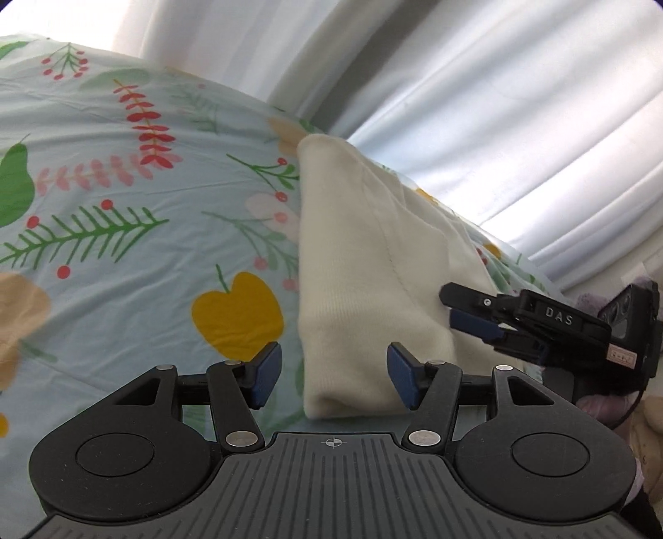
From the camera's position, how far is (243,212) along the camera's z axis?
24.5 cm

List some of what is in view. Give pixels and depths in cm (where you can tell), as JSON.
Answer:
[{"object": "cream knit garment", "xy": [352, 270]}, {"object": "flowered bedsheet", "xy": [124, 207], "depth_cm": 18.3}]

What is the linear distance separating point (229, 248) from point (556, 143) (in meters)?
0.526

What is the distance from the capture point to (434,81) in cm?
33.8

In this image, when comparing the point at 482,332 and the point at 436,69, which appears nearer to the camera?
the point at 482,332

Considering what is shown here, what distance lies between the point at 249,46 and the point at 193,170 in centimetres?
20.1

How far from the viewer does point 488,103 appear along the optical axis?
358mm

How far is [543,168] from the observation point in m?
0.438

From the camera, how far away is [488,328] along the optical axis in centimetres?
23.4

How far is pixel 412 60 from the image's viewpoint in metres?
0.319

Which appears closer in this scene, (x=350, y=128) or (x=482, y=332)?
(x=482, y=332)

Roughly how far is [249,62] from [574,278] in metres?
0.918

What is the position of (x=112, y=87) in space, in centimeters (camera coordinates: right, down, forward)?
(-22.3, -18.9, 21.2)

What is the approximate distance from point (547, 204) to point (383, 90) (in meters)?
0.406

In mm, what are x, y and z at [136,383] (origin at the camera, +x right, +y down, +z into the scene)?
(-61, 34, 78)

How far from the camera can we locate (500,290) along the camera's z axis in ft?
1.452

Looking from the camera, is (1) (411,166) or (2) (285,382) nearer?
(2) (285,382)

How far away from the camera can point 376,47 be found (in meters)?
0.305
